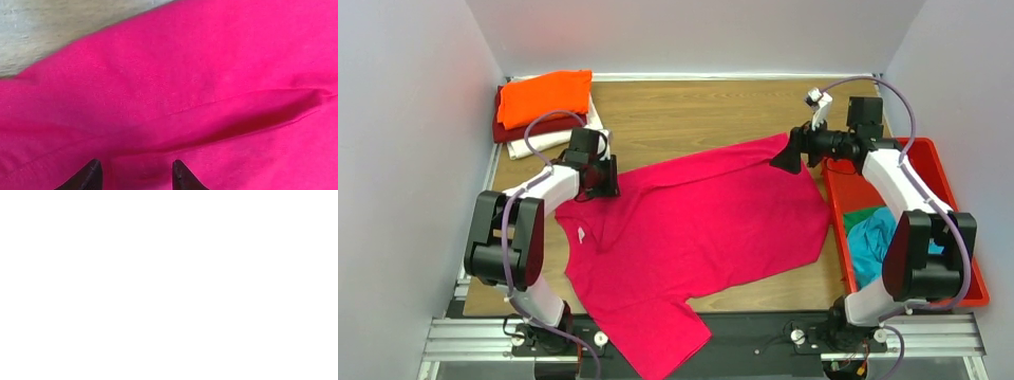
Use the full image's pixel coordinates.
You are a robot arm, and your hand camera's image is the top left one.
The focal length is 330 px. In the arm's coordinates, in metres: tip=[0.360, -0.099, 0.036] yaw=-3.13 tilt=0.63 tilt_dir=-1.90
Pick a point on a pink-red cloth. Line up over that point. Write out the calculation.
Pink-red cloth: pixel (214, 46)
Spot straight below the gripper: (130, 157)
Offset right in the image ~ 0.042 m
Offset up in the image ~ 0.053 m
Image right, in the arm's axes = (cos(yaw), sin(yaw)) = (cos(-3.13), sin(-3.13)) = (-1.000, -0.012)
Image up, in the arm's axes = (-sin(yaw), cos(yaw)) = (0.012, -1.000)
Move = offset right * image right + offset up * image up = 0.042 * (-1.000, -0.012) + 0.053 * (0.012, -1.000) = (-0.041, -0.054) m
Target = tip + move = (0.360, -0.099) + (-0.041, -0.054) = (0.319, -0.153) m
Distance to move = sqrt((-0.041)**2 + (-0.054)**2) = 0.068 m
Lined up before moving (within 0.02 m)? 0.068 >= 0.02, so no
